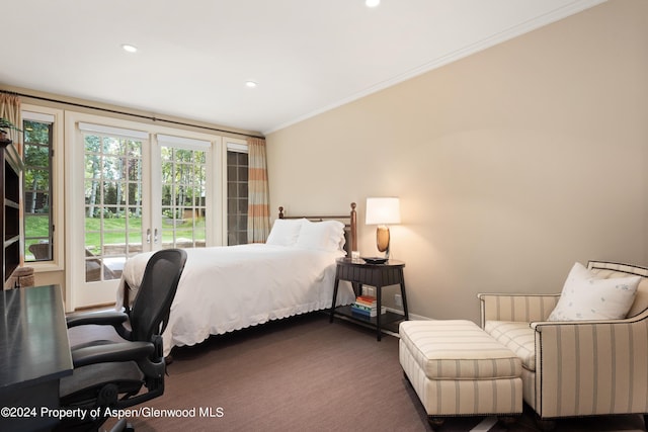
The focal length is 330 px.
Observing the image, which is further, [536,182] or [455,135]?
[455,135]

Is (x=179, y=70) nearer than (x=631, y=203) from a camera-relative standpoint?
No

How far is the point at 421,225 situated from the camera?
10.8ft

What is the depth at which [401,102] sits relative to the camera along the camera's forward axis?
349 cm

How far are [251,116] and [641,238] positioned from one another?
4.37 m

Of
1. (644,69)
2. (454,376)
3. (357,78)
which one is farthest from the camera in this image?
(357,78)

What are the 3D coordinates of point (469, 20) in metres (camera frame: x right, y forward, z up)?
(1.09, 2.49, 1.47)

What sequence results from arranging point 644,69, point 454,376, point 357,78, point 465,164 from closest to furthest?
1. point 454,376
2. point 644,69
3. point 465,164
4. point 357,78

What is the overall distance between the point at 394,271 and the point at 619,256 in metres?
1.61

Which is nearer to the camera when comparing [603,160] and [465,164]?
[603,160]

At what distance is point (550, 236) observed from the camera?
8.07ft

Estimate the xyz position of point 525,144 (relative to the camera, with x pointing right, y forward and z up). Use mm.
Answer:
(1566, 2576, 557)

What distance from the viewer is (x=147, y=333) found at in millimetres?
1408

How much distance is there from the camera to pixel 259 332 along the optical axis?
322 cm

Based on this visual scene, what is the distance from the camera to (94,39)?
2703mm

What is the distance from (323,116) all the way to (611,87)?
300 cm

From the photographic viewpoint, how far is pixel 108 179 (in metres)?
4.28

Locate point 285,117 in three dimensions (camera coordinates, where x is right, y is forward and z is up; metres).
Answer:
(-0.57, 4.87, 1.44)

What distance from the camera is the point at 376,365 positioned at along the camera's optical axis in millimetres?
2498

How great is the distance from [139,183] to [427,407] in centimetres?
436

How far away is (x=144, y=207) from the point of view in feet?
14.8

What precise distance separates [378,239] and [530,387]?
193 cm

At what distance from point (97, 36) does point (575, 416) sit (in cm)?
404
